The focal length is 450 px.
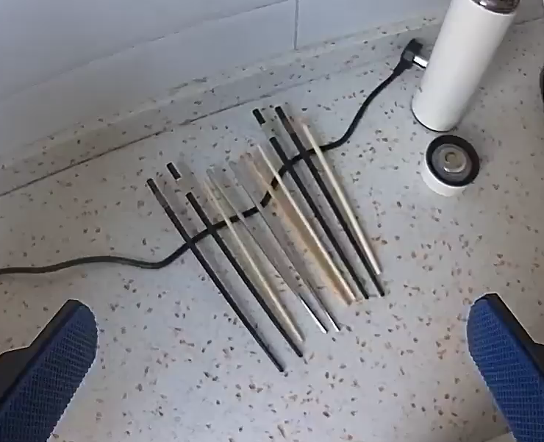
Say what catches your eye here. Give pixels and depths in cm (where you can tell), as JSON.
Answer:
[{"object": "black cord", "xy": [65, 265]}, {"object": "white open flask", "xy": [462, 43], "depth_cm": 38.2}, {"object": "speckled counter", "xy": [212, 404], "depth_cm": 40.2}]

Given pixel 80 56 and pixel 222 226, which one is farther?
pixel 222 226

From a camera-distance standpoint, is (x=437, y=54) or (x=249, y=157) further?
(x=249, y=157)

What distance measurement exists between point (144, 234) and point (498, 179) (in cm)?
40.6

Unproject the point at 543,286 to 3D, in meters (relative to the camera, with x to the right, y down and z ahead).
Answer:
(0.301, 0.079, 0.439)

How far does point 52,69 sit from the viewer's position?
14.96 inches

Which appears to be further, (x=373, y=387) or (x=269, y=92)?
(x=269, y=92)

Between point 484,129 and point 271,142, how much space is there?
0.268 metres

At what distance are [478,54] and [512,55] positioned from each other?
0.808ft

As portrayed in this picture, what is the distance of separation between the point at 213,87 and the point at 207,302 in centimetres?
23.1

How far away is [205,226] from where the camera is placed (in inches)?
18.50

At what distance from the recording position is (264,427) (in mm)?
394

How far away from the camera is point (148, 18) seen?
0.376 meters

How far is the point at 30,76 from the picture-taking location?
0.372 m

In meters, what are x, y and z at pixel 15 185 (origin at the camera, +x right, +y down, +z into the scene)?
(-0.306, -0.037, 0.478)

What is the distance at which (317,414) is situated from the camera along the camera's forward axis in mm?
398

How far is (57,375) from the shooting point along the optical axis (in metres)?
0.091

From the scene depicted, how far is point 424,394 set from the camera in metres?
0.402
